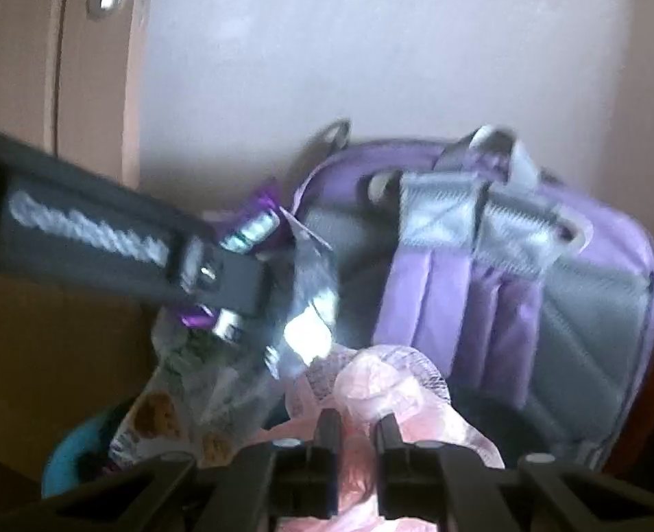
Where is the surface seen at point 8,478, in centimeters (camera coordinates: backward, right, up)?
(-92.1, -73.3, -46.3)

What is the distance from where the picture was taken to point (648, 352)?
324mm

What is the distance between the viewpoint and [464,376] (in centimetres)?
34.7

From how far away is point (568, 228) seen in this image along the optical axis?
308 millimetres

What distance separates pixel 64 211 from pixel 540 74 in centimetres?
48.2

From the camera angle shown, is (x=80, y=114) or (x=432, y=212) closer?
(x=432, y=212)

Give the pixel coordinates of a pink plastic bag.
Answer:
(370, 391)

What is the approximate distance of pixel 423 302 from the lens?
34.0 centimetres

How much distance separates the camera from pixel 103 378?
2.481ft

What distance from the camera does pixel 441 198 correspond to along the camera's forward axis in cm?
33.2

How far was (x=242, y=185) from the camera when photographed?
26.19 inches

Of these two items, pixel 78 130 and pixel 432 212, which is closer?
pixel 432 212

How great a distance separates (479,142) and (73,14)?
1.851 feet

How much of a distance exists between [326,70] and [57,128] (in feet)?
1.245

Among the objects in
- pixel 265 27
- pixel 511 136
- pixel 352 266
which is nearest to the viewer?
pixel 511 136

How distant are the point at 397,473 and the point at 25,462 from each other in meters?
1.127

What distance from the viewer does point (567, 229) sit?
0.309 metres

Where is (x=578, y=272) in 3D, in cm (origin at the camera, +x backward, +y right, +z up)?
(-31.3, 16.8, -0.3)
